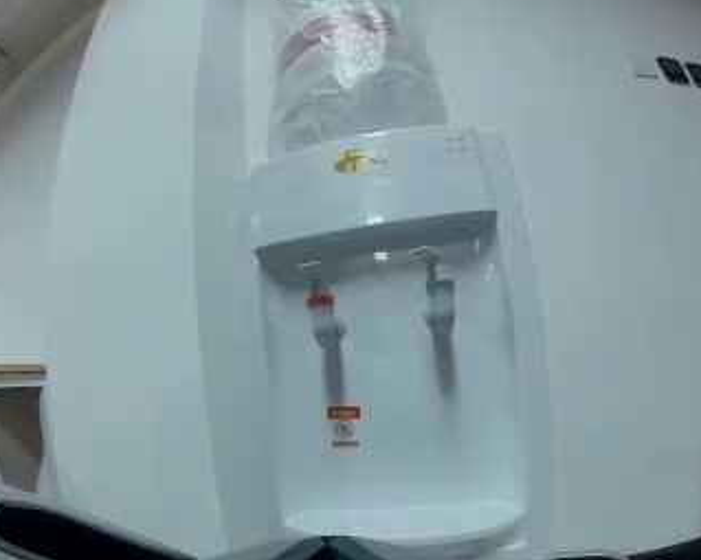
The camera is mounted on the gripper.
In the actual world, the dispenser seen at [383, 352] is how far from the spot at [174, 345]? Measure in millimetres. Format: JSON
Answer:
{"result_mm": 418}
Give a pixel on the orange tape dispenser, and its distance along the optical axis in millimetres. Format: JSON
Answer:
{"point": null, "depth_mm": null}
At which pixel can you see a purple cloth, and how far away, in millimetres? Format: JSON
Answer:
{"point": null, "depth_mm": null}
